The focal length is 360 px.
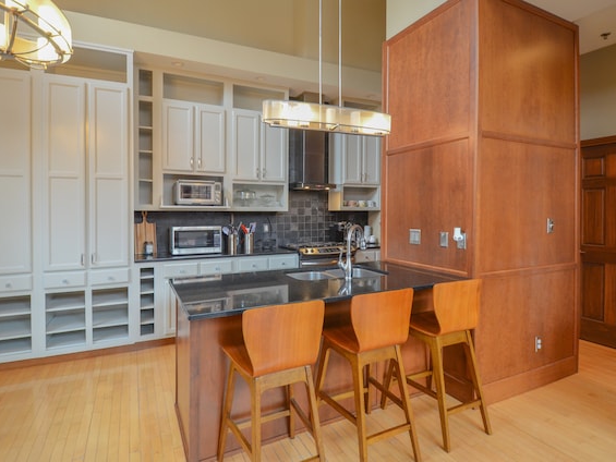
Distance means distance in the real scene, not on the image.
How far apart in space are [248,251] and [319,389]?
2.33 meters

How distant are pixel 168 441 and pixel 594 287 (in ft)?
14.0

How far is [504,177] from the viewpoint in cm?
260

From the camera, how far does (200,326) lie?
1.91 meters

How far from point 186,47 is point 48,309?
2.85m

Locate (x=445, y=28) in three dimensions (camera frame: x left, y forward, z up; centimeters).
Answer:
(-100, 267, 148)

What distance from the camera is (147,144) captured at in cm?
401

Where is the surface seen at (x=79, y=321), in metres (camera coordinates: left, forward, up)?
(2.19, 3.34, -0.87)

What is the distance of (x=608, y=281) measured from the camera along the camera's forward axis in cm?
376

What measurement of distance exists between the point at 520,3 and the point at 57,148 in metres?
3.89

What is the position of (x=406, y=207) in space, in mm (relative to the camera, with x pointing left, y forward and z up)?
(-807, 3007, 194)

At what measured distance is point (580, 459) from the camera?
204 cm

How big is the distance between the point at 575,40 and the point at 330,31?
2646 mm

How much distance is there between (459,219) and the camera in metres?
2.58

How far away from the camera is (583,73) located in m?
4.14

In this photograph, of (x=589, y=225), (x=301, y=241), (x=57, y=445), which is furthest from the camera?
(x=301, y=241)

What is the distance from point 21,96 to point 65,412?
8.54ft

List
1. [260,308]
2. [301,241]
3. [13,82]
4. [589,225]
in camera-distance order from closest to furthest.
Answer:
[260,308] → [13,82] → [589,225] → [301,241]

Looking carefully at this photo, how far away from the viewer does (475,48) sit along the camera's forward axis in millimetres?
2446

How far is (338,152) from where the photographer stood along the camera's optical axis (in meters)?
4.87

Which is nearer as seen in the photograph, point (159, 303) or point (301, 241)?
point (159, 303)

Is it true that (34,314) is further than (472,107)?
Yes

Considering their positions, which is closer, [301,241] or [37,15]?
[37,15]
